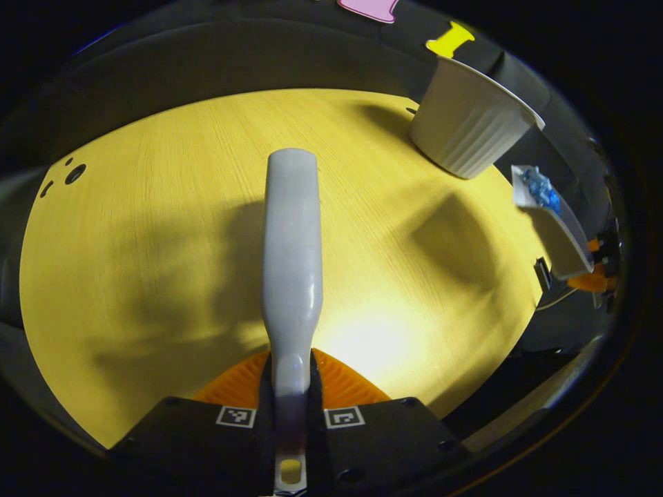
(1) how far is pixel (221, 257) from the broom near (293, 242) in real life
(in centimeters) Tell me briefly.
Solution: Close to 10.6 cm.
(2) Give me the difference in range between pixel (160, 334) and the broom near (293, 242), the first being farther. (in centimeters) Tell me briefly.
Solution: About 2.6 cm further away.
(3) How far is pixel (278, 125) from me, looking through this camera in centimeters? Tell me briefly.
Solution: Approximately 27.3 cm.
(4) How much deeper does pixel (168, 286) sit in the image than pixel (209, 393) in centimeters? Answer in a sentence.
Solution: Pixel (168, 286) is farther by 8.0 cm.
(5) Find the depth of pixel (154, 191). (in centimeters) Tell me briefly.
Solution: Depth: 18.2 cm.
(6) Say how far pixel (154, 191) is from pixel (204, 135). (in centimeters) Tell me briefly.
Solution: Approximately 12.1 cm.
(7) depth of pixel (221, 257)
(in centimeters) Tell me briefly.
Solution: Estimated at 17.7 cm.
